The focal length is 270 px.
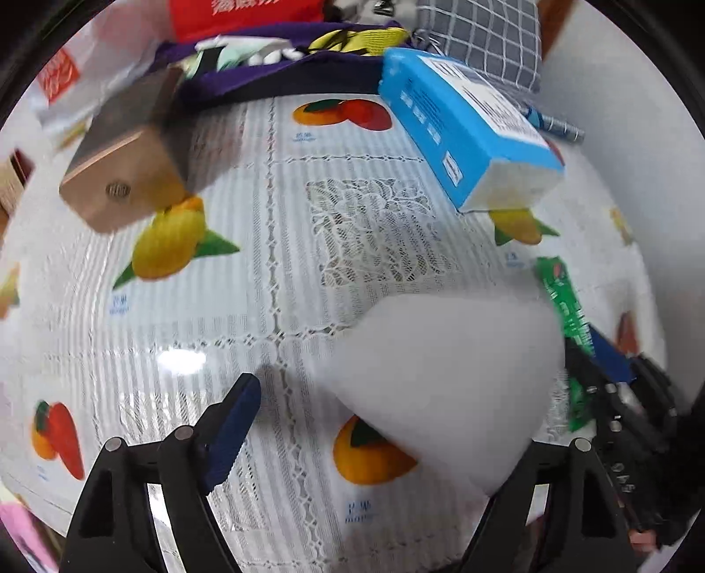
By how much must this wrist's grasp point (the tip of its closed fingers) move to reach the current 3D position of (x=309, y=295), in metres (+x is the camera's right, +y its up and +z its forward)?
(-0.019, 0.040, 0.004)

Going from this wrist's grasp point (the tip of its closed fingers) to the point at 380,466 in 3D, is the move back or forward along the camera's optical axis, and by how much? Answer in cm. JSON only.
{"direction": "back", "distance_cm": 1.8}

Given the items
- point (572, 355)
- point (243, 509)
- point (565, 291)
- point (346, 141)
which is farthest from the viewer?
point (346, 141)

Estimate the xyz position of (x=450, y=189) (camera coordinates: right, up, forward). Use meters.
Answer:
(0.068, 0.077, 0.158)

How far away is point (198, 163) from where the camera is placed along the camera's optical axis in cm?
15.7

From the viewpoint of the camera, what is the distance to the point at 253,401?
0.101 meters

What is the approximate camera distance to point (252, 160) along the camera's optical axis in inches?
6.32

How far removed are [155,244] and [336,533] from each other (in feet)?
0.626

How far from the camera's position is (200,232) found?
0.140m

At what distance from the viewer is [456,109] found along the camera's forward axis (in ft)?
0.404

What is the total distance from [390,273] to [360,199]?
53mm

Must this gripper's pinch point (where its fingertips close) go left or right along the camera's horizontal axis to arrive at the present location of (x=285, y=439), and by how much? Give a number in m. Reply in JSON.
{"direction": "left", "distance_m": 0.028}

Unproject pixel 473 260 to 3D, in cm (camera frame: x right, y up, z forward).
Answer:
(7.7, 2.8, 15.2)

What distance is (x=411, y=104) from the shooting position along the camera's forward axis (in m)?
0.160

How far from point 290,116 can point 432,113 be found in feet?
0.375

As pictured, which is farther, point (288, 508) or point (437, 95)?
point (437, 95)

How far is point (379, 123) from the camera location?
7.38 inches

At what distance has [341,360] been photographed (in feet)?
0.404

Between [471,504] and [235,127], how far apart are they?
0.305 metres

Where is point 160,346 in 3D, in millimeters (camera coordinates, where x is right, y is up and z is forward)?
(-98, -21, 116)

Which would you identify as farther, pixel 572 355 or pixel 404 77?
pixel 404 77

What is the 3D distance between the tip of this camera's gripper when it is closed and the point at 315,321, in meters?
0.031

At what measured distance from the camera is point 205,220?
0.142 m

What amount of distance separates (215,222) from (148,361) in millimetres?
89

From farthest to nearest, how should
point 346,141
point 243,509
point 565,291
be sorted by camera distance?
point 346,141
point 565,291
point 243,509

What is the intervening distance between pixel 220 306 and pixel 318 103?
193 millimetres

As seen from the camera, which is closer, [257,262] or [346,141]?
[257,262]
